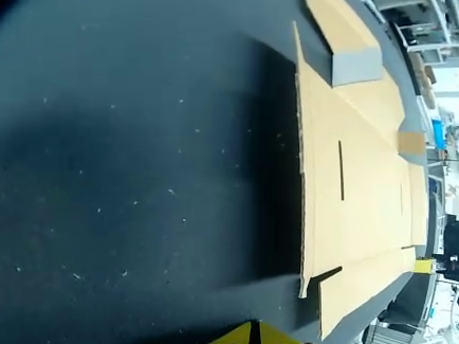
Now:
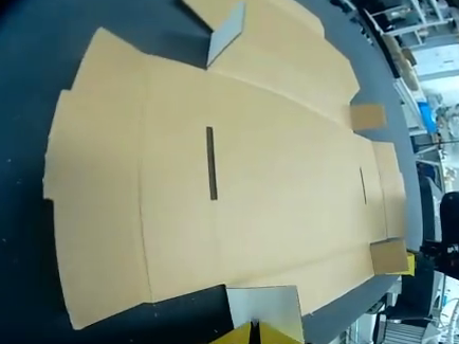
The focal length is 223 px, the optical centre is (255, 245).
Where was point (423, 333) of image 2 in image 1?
[410, 340]
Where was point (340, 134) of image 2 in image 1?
[392, 156]
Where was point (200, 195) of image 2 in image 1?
[336, 194]
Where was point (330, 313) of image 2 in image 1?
[375, 299]
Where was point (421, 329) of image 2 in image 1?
[408, 336]
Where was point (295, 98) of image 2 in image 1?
[373, 124]
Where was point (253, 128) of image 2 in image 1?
[357, 146]
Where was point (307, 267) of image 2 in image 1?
[372, 259]
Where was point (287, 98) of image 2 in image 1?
[370, 123]
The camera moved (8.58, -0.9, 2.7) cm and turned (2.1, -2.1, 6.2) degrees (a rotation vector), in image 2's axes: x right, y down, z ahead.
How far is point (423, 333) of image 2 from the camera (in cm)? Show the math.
In image 1: (410, 340)
Lens distortion: too large to triangulate
Estimated depth ≈ 131.9 cm
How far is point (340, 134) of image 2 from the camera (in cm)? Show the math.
In image 1: (392, 156)
Lens distortion: too large to triangulate
Estimated depth ≈ 20.8 cm
